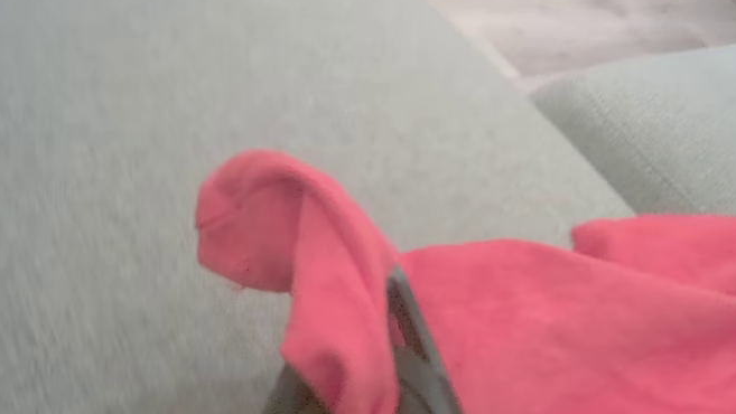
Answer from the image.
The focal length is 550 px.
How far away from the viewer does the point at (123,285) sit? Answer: 15.9 centimeters from the camera.
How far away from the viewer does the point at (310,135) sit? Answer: 23.3 centimeters from the camera.
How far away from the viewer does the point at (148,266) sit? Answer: 16.5 centimeters from the camera.
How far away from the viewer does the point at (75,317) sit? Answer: 14.8 centimeters from the camera.
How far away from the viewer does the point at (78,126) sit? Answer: 19.0 centimeters from the camera.
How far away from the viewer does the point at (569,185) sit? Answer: 31.0 centimeters from the camera.
